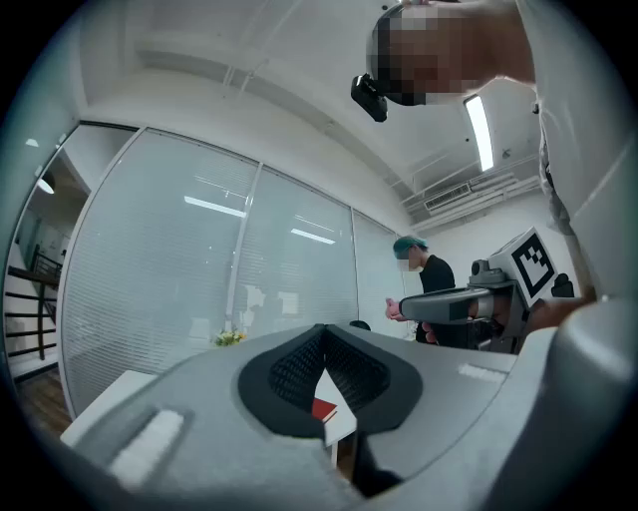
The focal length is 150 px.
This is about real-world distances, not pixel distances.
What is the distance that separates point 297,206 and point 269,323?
3.154ft

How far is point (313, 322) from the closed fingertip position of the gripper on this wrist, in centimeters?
108.1

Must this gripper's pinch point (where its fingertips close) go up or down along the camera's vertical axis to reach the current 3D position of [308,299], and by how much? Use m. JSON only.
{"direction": "down", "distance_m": 0.306}

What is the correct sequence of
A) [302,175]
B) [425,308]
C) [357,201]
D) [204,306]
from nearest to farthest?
[425,308], [204,306], [302,175], [357,201]

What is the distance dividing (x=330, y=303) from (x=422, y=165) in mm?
2660

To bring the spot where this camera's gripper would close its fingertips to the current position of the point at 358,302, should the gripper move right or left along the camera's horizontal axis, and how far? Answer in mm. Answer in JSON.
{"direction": "right", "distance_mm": 363}

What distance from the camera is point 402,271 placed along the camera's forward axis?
7.010ft

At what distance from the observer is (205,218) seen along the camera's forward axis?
81.3cm

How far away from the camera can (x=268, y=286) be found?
959 millimetres

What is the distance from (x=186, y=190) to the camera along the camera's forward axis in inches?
29.95

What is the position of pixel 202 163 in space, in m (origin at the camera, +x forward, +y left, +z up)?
(0.850, 0.870, 0.664)

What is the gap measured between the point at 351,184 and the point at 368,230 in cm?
66.7

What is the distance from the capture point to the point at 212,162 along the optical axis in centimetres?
89.8

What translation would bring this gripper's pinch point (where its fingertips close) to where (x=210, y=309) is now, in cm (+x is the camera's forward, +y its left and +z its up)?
(60.2, 62.6, -27.1)

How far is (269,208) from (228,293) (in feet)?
2.253

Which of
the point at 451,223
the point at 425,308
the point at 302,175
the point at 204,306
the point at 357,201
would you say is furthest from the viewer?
the point at 451,223

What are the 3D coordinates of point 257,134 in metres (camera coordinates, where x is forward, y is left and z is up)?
(1.197, 0.617, 1.170)

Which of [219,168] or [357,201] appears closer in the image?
[219,168]

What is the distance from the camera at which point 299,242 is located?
3.928ft

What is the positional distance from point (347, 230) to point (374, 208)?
2.734 ft

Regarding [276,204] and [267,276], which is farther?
[276,204]

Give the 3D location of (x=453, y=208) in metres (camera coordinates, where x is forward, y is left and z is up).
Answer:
(2.118, -2.374, 0.797)

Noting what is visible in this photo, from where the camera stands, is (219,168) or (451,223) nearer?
(219,168)

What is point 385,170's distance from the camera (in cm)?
233.9

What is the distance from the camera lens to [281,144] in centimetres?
134.9

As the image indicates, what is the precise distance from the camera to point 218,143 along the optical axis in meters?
0.935

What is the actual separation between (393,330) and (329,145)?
103.25 inches
